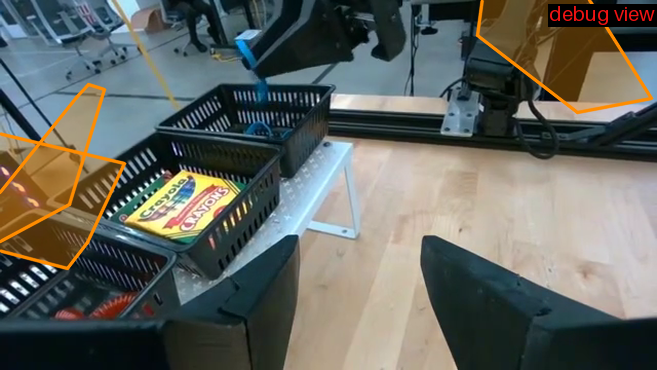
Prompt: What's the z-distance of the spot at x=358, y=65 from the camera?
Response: Approx. 311.6 centimetres.

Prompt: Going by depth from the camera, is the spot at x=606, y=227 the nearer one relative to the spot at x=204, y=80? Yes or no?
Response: Yes.

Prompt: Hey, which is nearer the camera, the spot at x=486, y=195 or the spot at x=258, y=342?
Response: The spot at x=258, y=342.

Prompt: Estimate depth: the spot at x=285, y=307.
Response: Approx. 8.6 centimetres.

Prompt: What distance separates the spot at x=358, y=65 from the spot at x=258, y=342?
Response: Approx. 328.5 centimetres.

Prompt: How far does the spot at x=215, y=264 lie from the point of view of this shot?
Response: Approx. 22.4 centimetres.

